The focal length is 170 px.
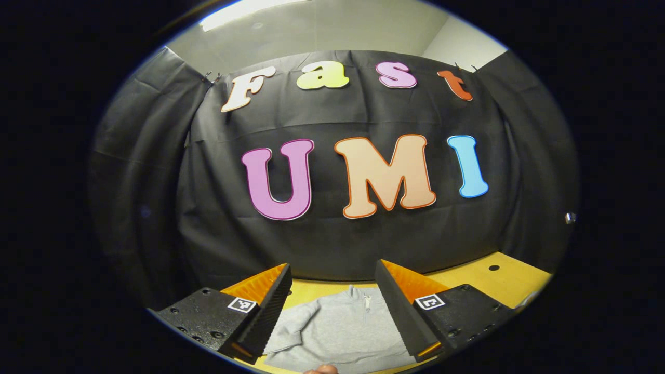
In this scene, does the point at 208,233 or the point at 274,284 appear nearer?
the point at 274,284

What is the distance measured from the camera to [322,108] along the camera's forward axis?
22.46 inches

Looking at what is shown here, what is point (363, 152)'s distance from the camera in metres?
0.543

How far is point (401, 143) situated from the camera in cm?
53.6

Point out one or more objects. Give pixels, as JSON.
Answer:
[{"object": "sweatshirt", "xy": [337, 327]}]

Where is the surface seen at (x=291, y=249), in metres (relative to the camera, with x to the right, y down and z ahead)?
(-0.151, 0.253, 0.575)

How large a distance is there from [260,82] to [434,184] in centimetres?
93.8

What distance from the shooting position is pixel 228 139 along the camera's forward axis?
590 millimetres

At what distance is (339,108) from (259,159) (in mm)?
374

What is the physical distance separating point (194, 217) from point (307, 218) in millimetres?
537

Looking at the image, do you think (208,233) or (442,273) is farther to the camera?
(208,233)

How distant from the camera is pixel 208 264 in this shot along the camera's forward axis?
530 millimetres

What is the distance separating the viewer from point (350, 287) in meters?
0.491

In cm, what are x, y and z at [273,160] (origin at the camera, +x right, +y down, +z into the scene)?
(-21.4, -12.2, 57.4)

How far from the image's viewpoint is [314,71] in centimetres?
58.7

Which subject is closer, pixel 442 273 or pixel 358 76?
pixel 442 273

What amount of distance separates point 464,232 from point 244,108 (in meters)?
1.094

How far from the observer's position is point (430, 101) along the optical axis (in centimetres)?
54.2
